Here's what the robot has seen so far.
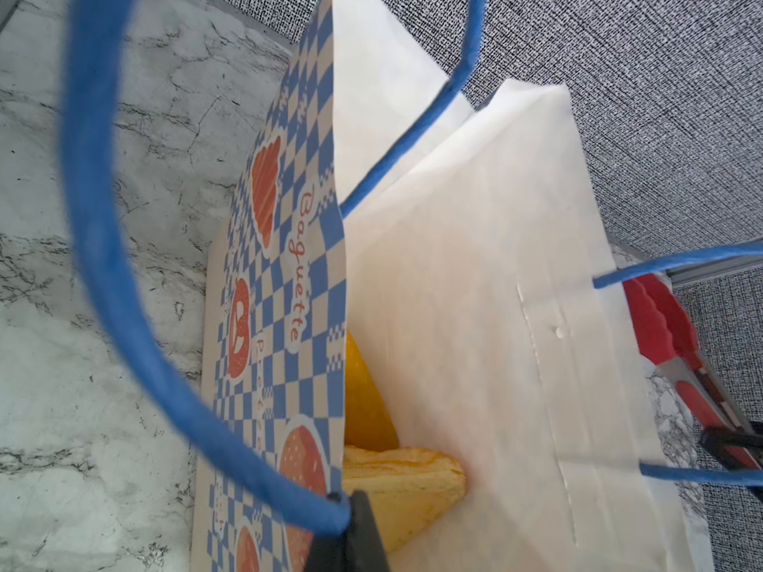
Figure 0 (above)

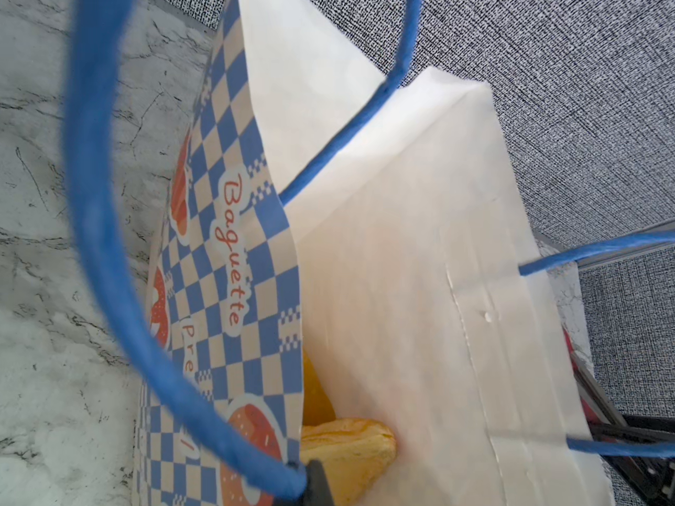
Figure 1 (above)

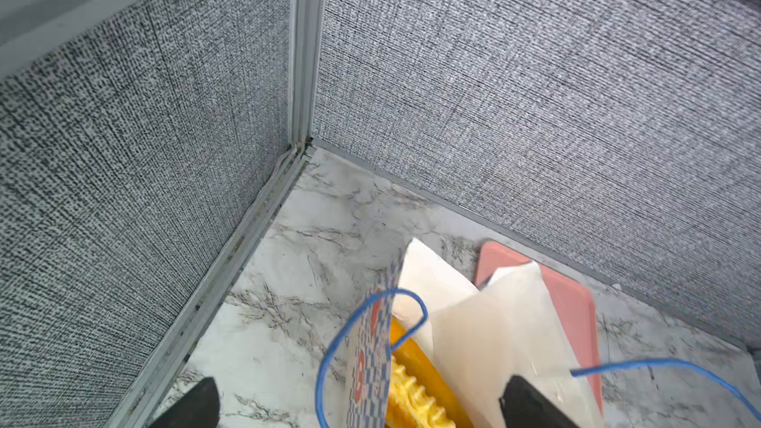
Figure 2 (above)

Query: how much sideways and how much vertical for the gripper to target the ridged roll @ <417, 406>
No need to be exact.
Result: 7 cm to the right and 22 cm down.
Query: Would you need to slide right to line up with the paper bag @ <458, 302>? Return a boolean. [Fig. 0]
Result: True
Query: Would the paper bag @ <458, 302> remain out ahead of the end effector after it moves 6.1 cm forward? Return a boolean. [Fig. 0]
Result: True
